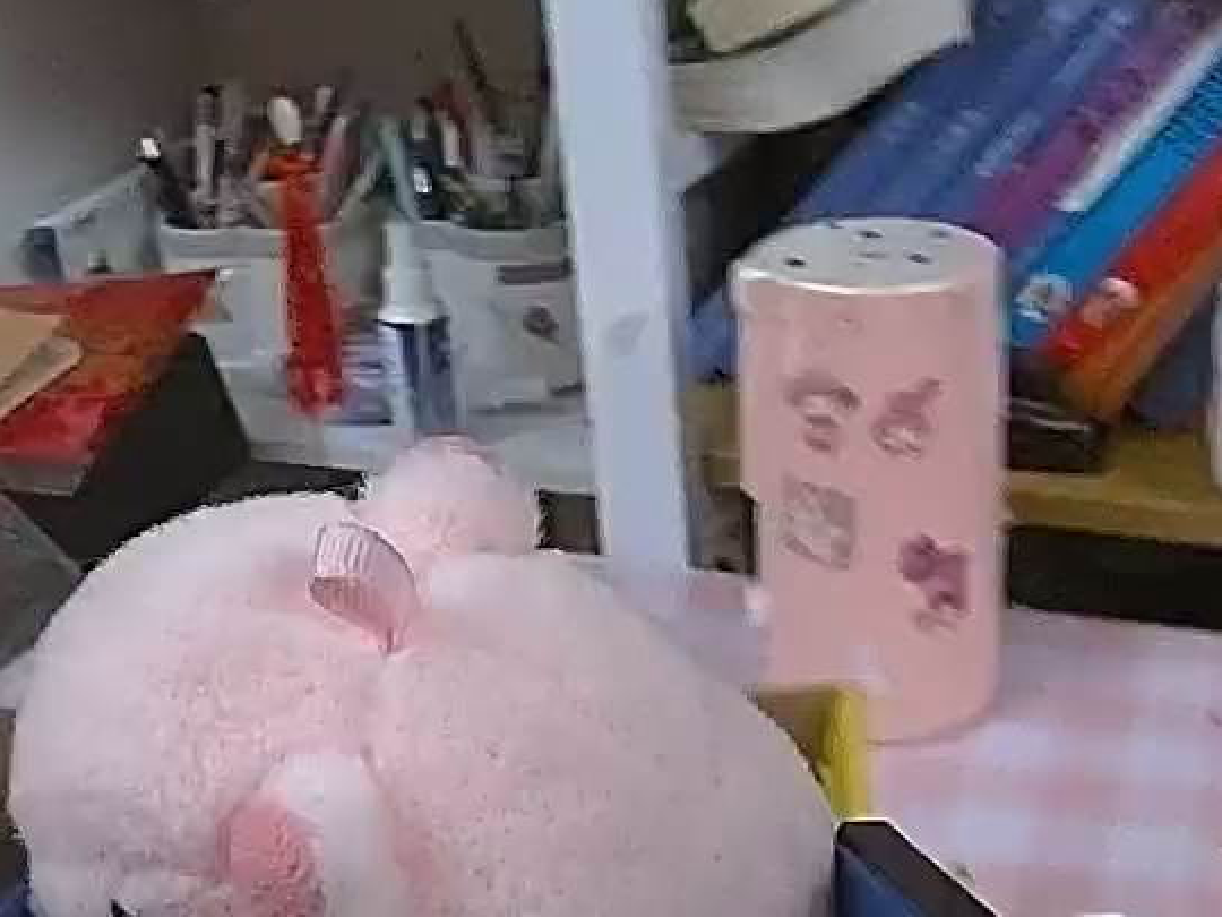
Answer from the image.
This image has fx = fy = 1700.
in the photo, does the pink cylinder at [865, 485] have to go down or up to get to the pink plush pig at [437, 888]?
down
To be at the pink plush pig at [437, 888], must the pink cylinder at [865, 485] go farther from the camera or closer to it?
closer
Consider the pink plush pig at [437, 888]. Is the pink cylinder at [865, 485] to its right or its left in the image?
right
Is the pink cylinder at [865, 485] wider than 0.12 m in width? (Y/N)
N
